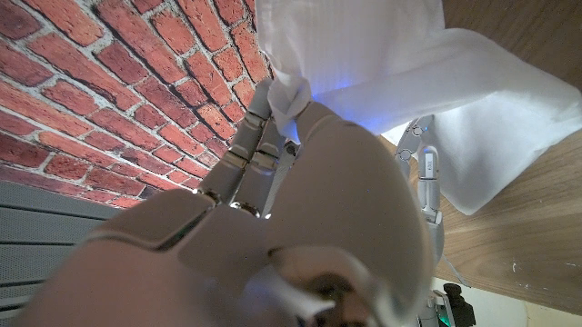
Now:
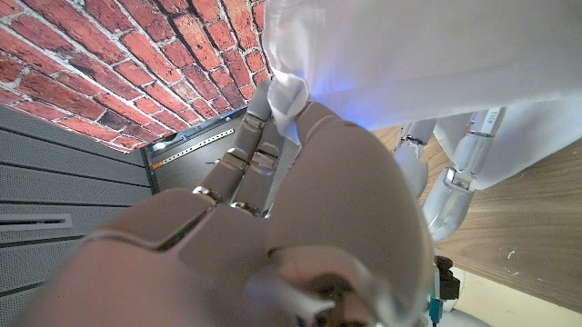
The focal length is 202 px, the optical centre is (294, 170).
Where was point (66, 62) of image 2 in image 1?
[119, 156]
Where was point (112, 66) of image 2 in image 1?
[151, 152]
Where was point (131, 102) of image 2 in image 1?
[165, 176]
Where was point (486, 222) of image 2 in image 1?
[483, 238]
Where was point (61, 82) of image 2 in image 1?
[113, 171]
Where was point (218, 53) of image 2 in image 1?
[233, 124]
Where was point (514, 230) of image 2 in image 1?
[505, 243]
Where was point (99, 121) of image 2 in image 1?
[140, 196]
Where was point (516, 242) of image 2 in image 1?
[513, 254]
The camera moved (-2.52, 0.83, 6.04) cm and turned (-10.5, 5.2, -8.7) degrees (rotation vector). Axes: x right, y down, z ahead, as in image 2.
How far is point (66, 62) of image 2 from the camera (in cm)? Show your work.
Match in image 1: (119, 156)
Lens distortion: small, but non-square pixels can throw off triangulation
Depth by eye ≈ 49.6 cm
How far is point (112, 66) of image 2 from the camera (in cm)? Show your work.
Match in image 1: (151, 152)
Lens distortion: small, but non-square pixels can throw off triangulation
Depth by eye ≈ 54.9 cm
